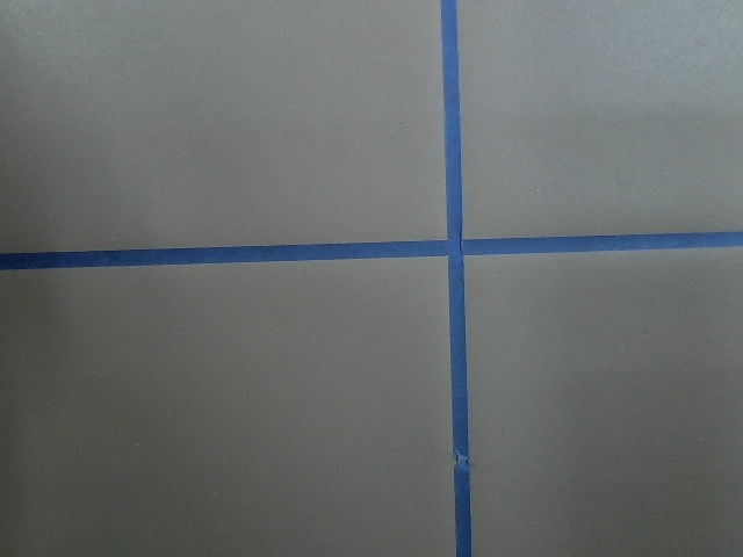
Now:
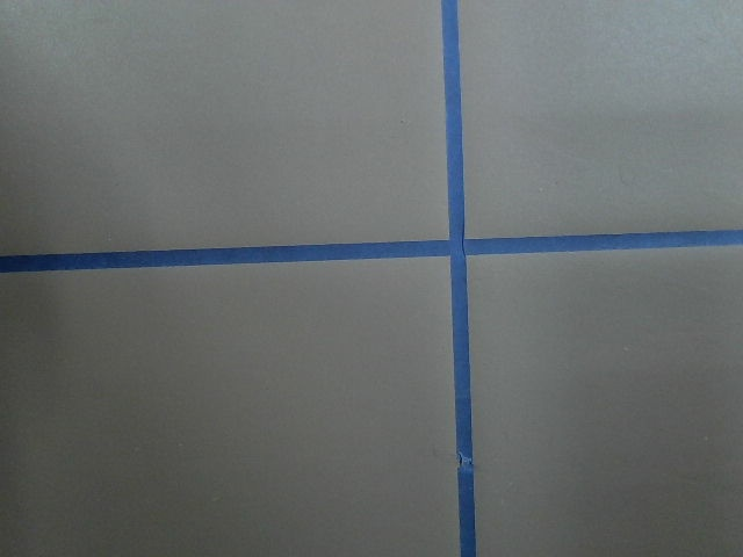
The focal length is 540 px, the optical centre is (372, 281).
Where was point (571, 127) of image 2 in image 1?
[569, 128]
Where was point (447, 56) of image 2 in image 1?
[446, 57]
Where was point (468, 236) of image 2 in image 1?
[466, 236]
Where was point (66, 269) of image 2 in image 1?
[68, 267]
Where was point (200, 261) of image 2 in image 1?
[200, 260]
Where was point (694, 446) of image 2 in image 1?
[689, 446]
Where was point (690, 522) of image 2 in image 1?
[684, 522]
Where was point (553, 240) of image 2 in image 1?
[550, 241]
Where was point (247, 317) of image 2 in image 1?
[247, 315]
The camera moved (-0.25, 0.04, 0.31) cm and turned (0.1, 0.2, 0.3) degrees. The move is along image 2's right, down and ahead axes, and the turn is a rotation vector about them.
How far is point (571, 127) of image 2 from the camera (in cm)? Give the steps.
In image 1: (569, 128)
Lens distortion: small
Corrected for the turn = (569, 128) rotated by (-0.1, -0.2, -0.3) degrees = (566, 128)
Disparity in x = 566 - 571 = -5 px, too small to triangulate
Depth: about 33.8 cm
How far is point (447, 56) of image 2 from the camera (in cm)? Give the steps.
In image 1: (446, 57)
Lens distortion: small
Corrected for the turn = (446, 57) rotated by (-0.1, -0.2, -0.3) degrees = (443, 58)
Disparity in x = 443 - 447 = -4 px, too small to triangulate
Depth: about 33.4 cm
